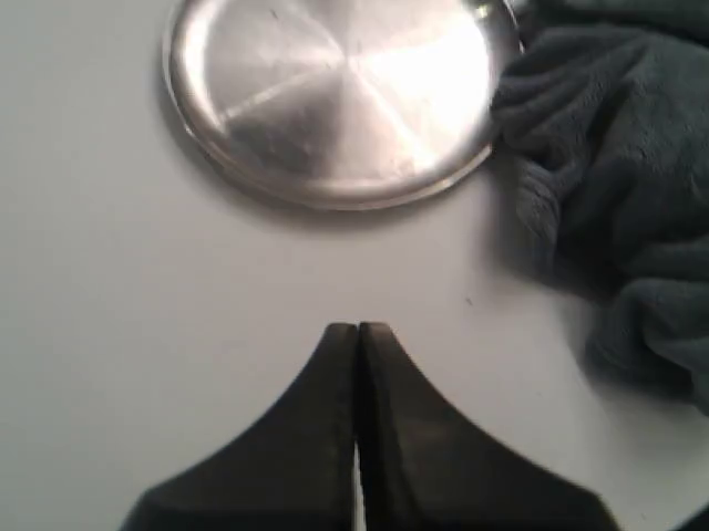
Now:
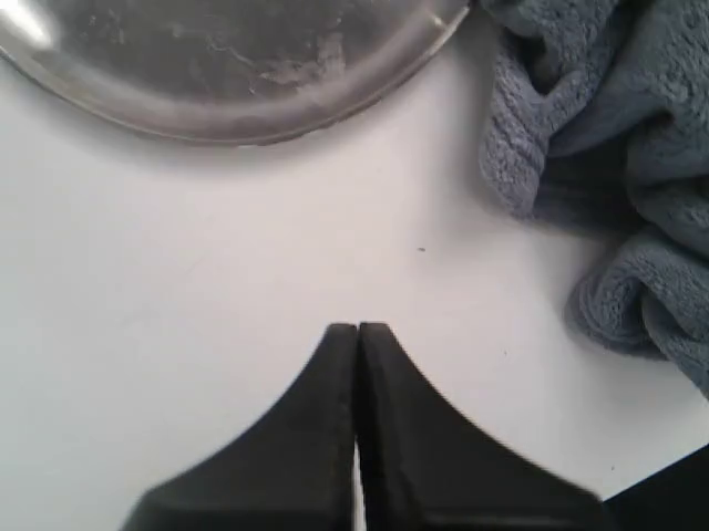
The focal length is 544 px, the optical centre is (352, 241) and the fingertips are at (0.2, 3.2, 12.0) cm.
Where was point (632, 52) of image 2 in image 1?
[605, 146]
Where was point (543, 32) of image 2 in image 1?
[549, 140]
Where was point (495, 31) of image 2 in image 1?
[515, 153]
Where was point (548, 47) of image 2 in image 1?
[553, 148]
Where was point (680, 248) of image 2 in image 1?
[662, 276]
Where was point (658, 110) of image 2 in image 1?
[627, 175]
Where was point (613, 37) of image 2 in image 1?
[592, 142]
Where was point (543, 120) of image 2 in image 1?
[557, 182]
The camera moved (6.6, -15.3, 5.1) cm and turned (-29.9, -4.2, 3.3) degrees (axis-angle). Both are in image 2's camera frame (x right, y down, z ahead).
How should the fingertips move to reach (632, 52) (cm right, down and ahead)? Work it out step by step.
Same point in image 1: (605, 146)
Lens distortion: small
With the camera's turn undone = (605, 146) rotated by (29.9, 4.2, -3.3) degrees = (724, -251)
Shift in y = -251 - 52 = -303 px
Pixels from centre = -251 - 241 = -492 px
Depth = (focal length · move down - pixels from centre · move ahead) / shift = (544 · (-15.3) - (-492) · 5.1) / (-303) = (-8323.2 - (-2509.2)) / (-303) = -5814 / (-303) = 19.2 cm
Right of the camera ≈ 9.7 cm
Down from the camera ≈ -6.6 cm
From the fingertips = (right, down, depth) - fingertips = (9.7, -6.6, 19.2) - (0.2, 3.2, 12.0) = (9.5, -9.8, 7.2) cm
Between the fingers? no
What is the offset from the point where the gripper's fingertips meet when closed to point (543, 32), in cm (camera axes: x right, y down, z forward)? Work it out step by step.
Same point in image 1: (549, 140)
Lens distortion: small
With the camera's turn undone = (549, 140) rotated by (29.9, 4.2, -3.3) degrees = (647, -253)
Shift in y = -253 - 32 = -285 px
Pixels from centre = -253 - 241 = -494 px
Depth = (focal length · move down - pixels from centre · move ahead) / shift = (544 · (-15.3) - (-494) · 5.1) / (-285) = (-8323.2 - (-2519.4)) / (-285) = -5803.8 / (-285) = 20.4 cm
Right of the camera ≈ 7.1 cm
Down from the camera ≈ -7.7 cm
From the fingertips = (right, down, depth) - fingertips = (7.1, -7.7, 20.4) - (0.2, 3.2, 12.0) = (6.9, -10.9, 8.4) cm
Between the fingers? no
